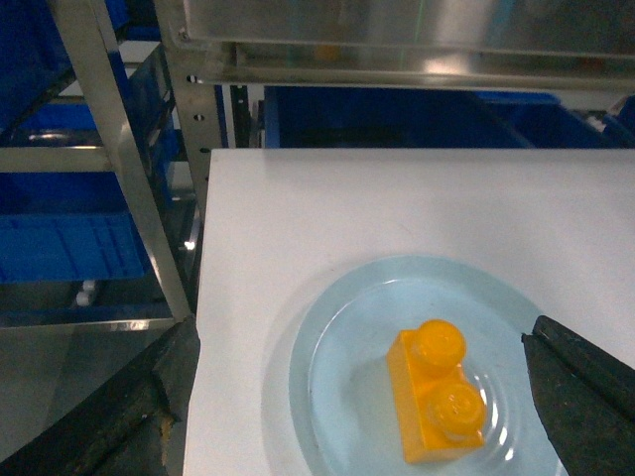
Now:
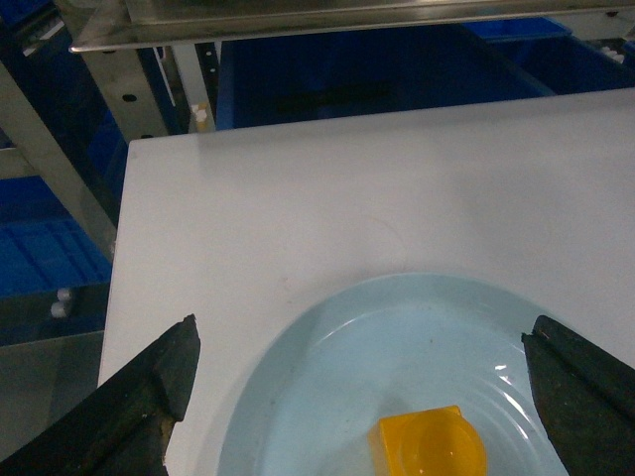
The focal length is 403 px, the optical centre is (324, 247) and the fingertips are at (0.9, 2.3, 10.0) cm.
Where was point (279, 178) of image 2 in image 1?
[324, 186]
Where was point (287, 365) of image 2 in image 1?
[331, 309]
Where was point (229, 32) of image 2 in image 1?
[306, 80]
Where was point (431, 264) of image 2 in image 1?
[433, 254]
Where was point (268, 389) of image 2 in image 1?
[318, 323]
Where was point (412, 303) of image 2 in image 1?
[420, 277]
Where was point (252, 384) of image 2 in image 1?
[310, 316]
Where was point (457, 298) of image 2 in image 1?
[453, 277]
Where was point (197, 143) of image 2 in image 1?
[263, 155]
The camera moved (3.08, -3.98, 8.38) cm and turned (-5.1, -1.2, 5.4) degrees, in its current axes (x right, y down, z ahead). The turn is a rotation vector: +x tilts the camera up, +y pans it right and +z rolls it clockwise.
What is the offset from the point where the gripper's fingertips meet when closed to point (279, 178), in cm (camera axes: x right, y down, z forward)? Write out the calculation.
In image 1: (324, 186)
Lens distortion: small
Corrected for the turn = (324, 186) rotated by (5.1, 1.2, -5.4) degrees = (325, 149)
Shift in x = 325 - 279 = 46 px
Pixels from centre = 325 - 324 = 1 px
Depth = (focal length · move right - pixels from centre · move ahead) / shift = (403 · 3.08 - 1 · 8.38) / 46 = (1241.24 - 8.38) / 46 = 1232.86 / 46 = 26.8 cm
Right of the camera = (x - centre x) · depth / focal length = (279 - 324) · 26.8 / 403 = -3.0 cm
Down from the camera = (y - centre y) · depth / focal length = (178 - 247) · 26.8 / 403 = -4.6 cm
Offset = (right, down, depth) - fingertips = (-3.0, -4.6, 26.8) - (0.9, 2.3, 10.0) = (-3.9, -6.9, 16.8) cm
Would the fingertips close on that exact spot? no
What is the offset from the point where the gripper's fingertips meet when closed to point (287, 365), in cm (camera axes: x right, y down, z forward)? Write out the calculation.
In image 1: (331, 309)
Lens distortion: small
Corrected for the turn = (331, 309) rotated by (5.1, 1.2, -5.4) degrees = (343, 271)
Shift in y = 271 - 365 = -94 px
Pixels from centre = 271 - 247 = 24 px
Depth = (focal length · move down - pixels from centre · move ahead) / shift = (403 · (-3.98) - 24 · 8.38) / (-94) = (-1603.94 - 201.12) / (-94) = -1805.06 / (-94) = 19.2 cm
Right of the camera = (x - centre x) · depth / focal length = (287 - 324) · 19.2 / 403 = -1.8 cm
Down from the camera = (y - centre y) · depth / focal length = (365 - 247) · 19.2 / 403 = 5.6 cm
Offset = (right, down, depth) - fingertips = (-1.8, 5.6, 19.2) - (0.9, 2.3, 10.0) = (-2.7, 3.3, 9.2) cm
Would the fingertips close on that exact spot? no
